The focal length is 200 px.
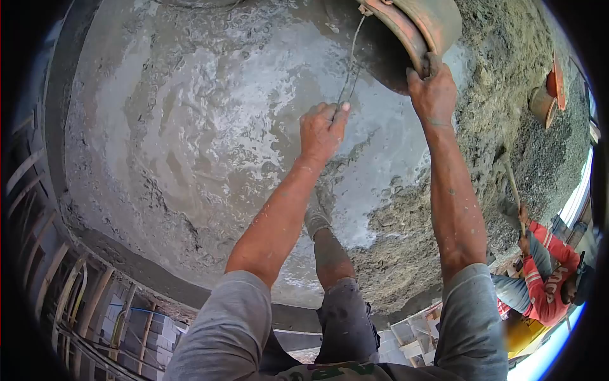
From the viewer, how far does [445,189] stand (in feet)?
0.753

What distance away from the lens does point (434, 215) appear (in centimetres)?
25.3

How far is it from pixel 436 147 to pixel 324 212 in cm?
45.0

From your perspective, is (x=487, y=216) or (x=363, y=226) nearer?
(x=363, y=226)

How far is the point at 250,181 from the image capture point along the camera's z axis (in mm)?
584

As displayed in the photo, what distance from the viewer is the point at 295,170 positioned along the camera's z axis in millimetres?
326

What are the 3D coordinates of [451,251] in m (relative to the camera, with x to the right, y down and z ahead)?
(0.212, 0.090, 0.218)

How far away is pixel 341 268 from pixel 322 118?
362 mm

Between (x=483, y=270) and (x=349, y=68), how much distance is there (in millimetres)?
504

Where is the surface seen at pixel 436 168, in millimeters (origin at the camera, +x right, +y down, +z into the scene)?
(189, -31, 240)

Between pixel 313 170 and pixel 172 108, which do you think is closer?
pixel 313 170

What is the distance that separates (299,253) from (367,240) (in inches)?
10.73

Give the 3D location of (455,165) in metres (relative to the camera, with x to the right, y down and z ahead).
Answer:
(0.208, -0.034, 0.216)

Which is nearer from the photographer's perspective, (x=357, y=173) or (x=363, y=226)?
(x=357, y=173)

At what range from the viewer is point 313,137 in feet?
1.057

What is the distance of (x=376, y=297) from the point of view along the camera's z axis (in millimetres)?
956

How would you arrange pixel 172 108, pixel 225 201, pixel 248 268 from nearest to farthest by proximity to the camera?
pixel 248 268 < pixel 172 108 < pixel 225 201

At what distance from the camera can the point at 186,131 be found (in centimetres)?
48.0

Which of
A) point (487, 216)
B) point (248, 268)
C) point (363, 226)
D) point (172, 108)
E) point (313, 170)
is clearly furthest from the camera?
point (487, 216)

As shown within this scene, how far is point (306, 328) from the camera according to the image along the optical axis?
88.1 centimetres

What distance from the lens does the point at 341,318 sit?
35.7cm

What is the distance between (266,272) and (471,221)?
307 millimetres

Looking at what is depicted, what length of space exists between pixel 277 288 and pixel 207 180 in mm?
590
